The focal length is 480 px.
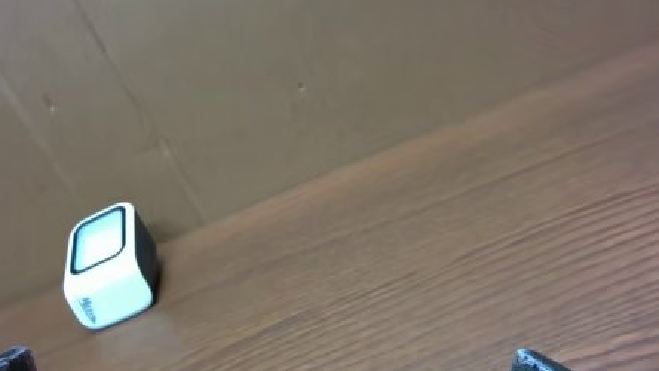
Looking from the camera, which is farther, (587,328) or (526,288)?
(526,288)

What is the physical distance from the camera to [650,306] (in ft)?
0.99

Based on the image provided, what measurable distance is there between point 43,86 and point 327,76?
346mm

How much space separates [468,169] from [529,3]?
21.8 cm

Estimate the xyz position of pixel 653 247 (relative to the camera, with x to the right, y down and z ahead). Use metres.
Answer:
(0.211, 0.041, 0.340)

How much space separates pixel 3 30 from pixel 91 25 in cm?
10.4

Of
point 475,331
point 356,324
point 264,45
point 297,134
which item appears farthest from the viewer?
point 297,134

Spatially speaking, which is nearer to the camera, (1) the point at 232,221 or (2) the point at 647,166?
(2) the point at 647,166

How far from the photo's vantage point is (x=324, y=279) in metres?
0.44

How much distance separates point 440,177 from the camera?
52.2 centimetres

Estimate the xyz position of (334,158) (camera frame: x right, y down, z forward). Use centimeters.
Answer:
(0.5, -3.5, 62.9)

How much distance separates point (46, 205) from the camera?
615 mm

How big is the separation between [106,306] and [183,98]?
260 mm

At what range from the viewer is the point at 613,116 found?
0.50 meters

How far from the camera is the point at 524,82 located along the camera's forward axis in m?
0.61

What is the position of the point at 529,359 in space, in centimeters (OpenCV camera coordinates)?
(3.6, 3.2, 9.2)

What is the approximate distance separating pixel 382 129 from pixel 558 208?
25.9cm

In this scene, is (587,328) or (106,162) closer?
(587,328)

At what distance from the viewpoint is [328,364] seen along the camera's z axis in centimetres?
34.8

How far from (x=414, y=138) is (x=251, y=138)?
0.21 m

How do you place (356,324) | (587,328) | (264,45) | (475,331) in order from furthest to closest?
(264,45) → (356,324) → (475,331) → (587,328)

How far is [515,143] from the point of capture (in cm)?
52.4

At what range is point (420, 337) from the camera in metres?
0.34
